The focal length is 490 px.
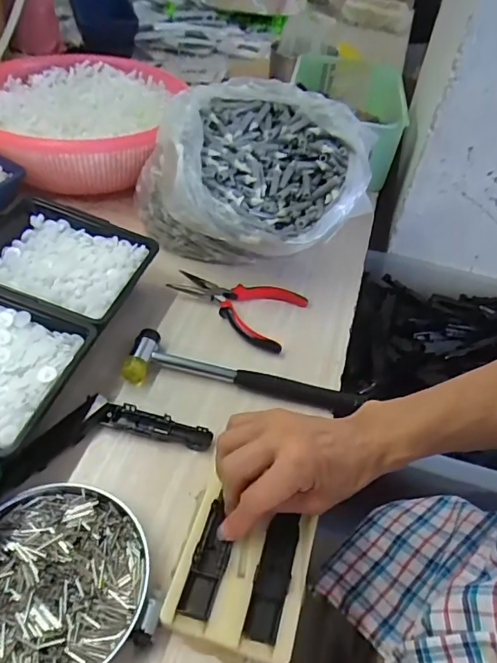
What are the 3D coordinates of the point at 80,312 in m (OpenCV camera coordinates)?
(-0.167, -0.019, 0.484)

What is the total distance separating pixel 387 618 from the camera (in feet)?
1.405

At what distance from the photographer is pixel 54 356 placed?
429 mm

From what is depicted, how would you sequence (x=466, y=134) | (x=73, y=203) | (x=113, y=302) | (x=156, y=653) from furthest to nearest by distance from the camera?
(x=73, y=203) > (x=466, y=134) > (x=113, y=302) > (x=156, y=653)

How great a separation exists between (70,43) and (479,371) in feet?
4.074

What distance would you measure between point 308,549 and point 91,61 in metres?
0.821

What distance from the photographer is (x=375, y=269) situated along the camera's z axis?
78.2 cm

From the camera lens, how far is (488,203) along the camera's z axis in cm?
69.3

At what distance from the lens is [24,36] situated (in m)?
1.113

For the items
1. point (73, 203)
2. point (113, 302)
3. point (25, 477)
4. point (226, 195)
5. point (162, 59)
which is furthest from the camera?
point (162, 59)

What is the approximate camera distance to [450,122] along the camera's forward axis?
0.636 metres

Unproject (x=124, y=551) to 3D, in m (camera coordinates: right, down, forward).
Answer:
(-0.090, 0.161, 0.354)

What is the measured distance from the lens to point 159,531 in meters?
0.380

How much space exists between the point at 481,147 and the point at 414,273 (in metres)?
0.202

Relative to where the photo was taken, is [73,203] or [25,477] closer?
[25,477]

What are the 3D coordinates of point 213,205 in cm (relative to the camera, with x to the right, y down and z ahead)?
(-3.8, -13.5, 52.1)

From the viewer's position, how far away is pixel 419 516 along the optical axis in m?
0.500

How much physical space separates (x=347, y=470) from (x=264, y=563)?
0.096 m

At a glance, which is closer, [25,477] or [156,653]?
[156,653]

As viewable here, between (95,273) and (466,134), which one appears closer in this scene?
(95,273)

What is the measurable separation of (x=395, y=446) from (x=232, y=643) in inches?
6.95

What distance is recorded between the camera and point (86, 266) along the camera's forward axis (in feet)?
1.684

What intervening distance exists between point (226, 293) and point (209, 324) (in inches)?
1.77
